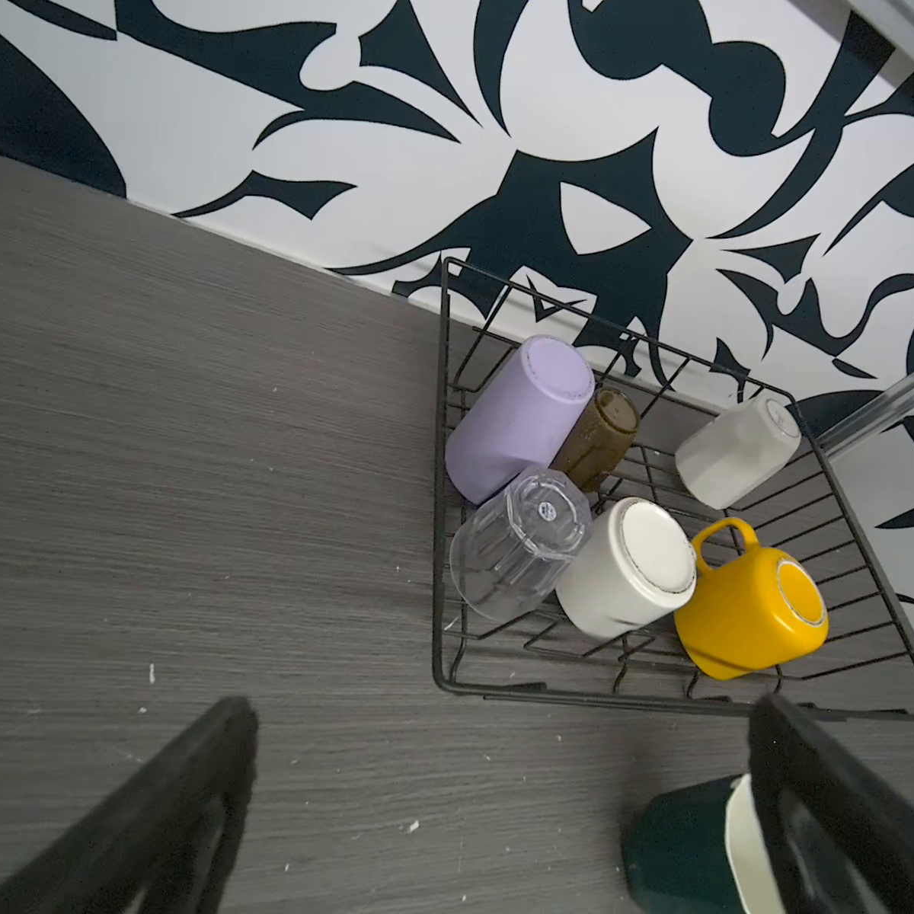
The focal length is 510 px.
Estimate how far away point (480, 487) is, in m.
0.413
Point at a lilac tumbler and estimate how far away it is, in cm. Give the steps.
Position in the image: (511, 433)
Endpoints: (465, 497), (573, 347)
Size in the image = sqrt((573 - 465)^2 + (497 - 347)^2) = 185 px
True size: about 14.2 cm
Depth = focal length * true size / size in the image = 510 * 14.2 / 185 = 39.1 cm
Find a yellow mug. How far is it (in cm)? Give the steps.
Position in the image: (755, 617)
Endpoints: (675, 621), (805, 571)
Size in the image = sqrt((805 - 675)^2 + (621 - 571)^2) = 139 px
True size: about 11.2 cm
Depth = focal length * true size / size in the image = 510 * 11.2 / 139 = 41.1 cm
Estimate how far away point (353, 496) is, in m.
0.415
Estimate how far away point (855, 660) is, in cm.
59.5
